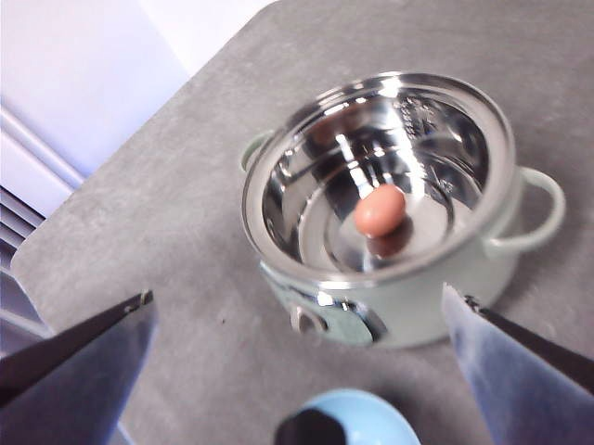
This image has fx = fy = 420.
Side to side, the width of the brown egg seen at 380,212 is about 5.4cm.
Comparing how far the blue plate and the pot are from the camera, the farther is the pot.
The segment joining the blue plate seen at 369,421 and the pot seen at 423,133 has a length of 27.1cm.
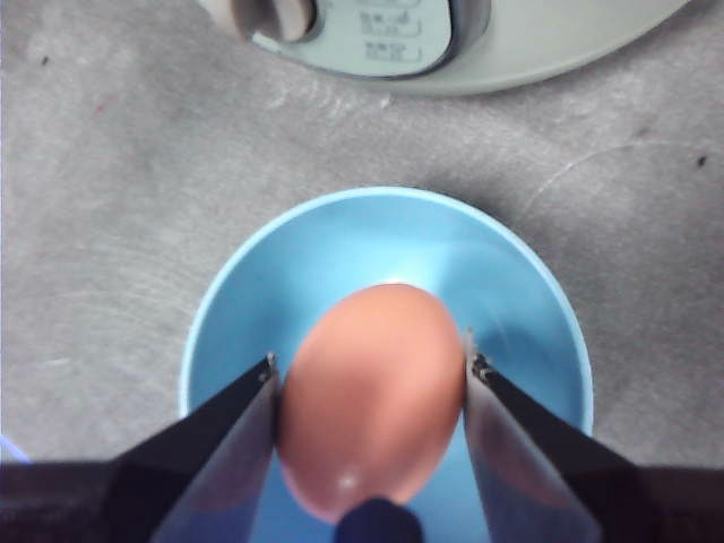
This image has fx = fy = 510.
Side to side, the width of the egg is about 4.1cm.
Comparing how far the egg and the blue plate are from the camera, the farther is the blue plate.
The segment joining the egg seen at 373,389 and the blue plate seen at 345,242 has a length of 8.3cm.
